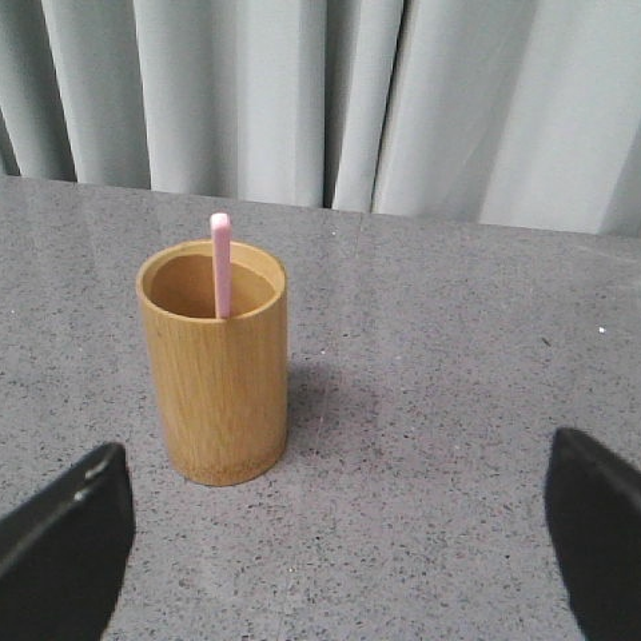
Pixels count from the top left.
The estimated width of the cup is 2.9 inches.
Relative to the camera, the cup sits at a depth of 13.5 inches.
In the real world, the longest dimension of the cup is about 5.7 inches.
